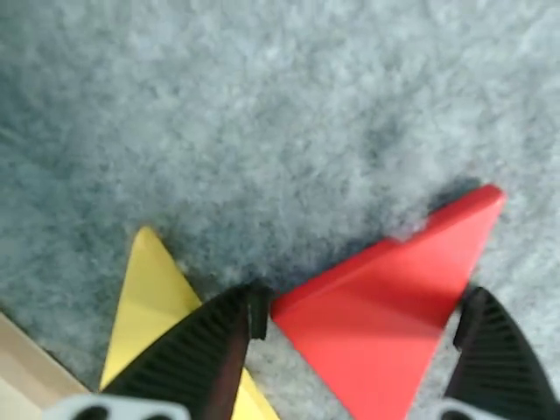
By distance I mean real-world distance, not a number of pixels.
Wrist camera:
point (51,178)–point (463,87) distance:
11 cm
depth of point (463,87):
9 cm
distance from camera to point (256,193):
10 cm
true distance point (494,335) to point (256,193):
7 cm
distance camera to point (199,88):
9 cm
